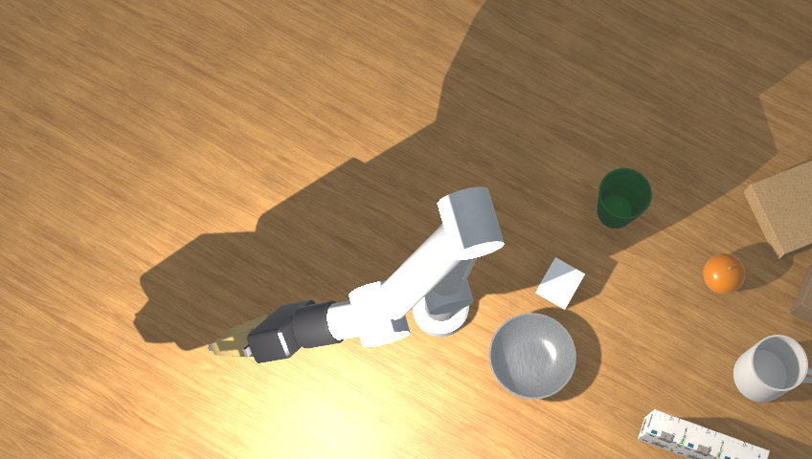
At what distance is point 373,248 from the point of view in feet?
7.584

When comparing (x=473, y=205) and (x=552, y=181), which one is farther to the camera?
(x=552, y=181)

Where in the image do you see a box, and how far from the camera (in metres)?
(694, 439), 2.144 metres

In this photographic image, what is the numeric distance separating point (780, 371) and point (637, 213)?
34.2 centimetres

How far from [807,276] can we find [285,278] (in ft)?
2.775

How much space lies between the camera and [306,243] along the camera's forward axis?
2312mm

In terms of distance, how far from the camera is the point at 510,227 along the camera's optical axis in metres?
2.325

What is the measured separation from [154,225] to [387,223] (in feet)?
1.255

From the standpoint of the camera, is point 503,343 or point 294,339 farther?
point 503,343

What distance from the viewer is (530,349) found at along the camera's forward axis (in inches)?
89.21

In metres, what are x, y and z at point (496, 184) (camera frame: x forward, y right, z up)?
(2.344, 0.151, 0.076)

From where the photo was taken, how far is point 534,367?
225.8 cm

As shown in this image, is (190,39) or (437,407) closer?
(437,407)

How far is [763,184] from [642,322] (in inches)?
11.95

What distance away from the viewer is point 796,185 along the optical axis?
2.303 m

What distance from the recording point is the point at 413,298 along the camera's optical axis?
1.888 metres

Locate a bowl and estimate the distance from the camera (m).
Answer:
(532,356), 2.263 m

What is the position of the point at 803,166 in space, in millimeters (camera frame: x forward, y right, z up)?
(2312, 653, 103)

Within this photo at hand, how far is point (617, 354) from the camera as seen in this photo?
227.0 centimetres
